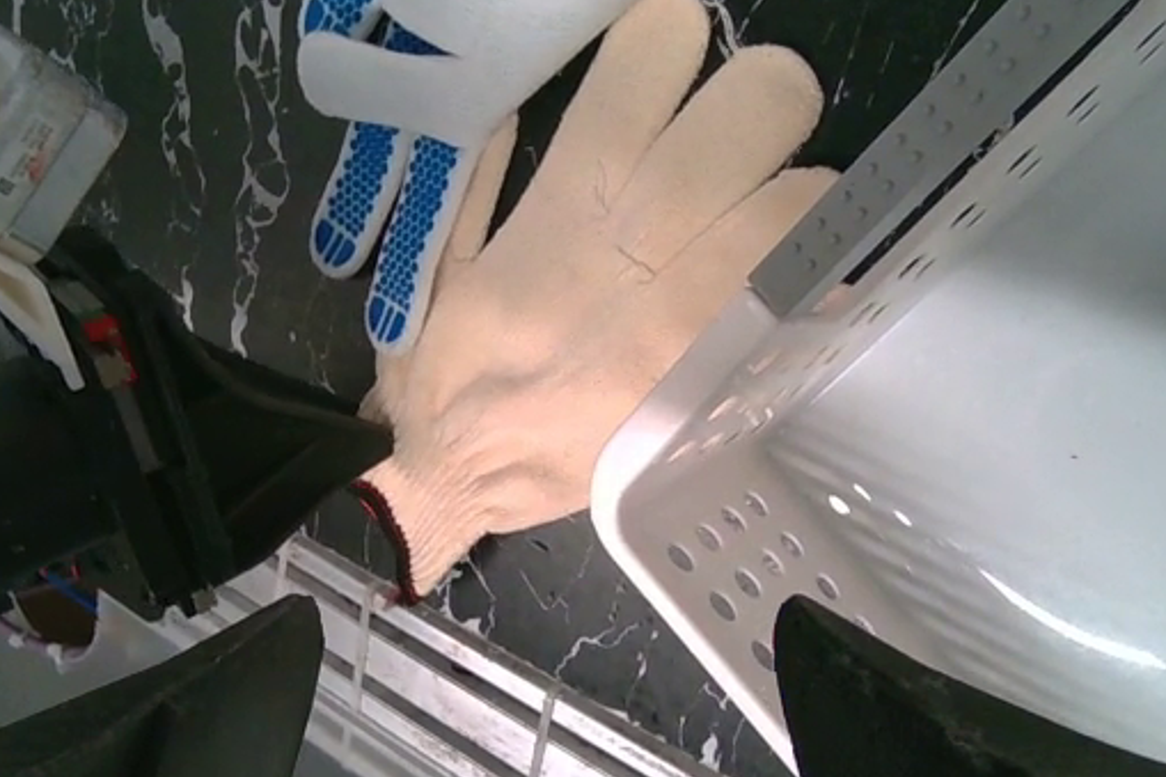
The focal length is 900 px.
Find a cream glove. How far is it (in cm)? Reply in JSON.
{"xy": [644, 218], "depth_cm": 27.0}
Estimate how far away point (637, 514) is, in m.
0.209
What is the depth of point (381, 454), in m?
0.330
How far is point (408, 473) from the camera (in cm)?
32.9
